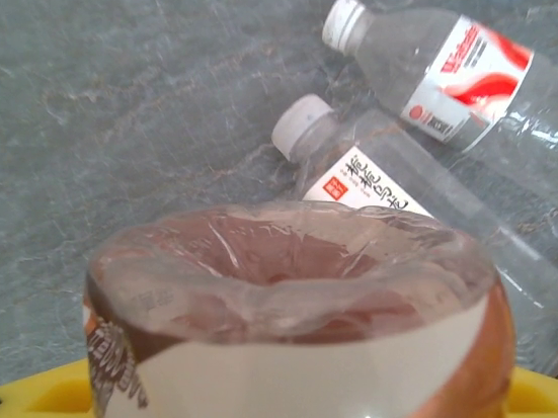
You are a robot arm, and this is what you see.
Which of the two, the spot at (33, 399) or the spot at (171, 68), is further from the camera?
the spot at (171, 68)

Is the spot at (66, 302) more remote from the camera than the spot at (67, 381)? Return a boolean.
true

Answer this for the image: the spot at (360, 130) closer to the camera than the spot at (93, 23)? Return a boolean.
true

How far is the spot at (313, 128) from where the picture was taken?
approximately 226mm

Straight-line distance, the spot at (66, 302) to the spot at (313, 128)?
approximately 176mm

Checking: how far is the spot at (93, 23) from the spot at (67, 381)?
approximately 290mm

